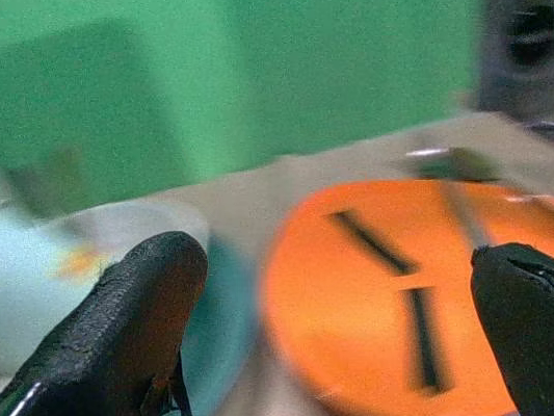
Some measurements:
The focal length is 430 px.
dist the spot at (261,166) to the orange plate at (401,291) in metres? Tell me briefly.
About 0.249 m, straight-line.
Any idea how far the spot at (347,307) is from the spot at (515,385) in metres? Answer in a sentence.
I get 0.191 m.
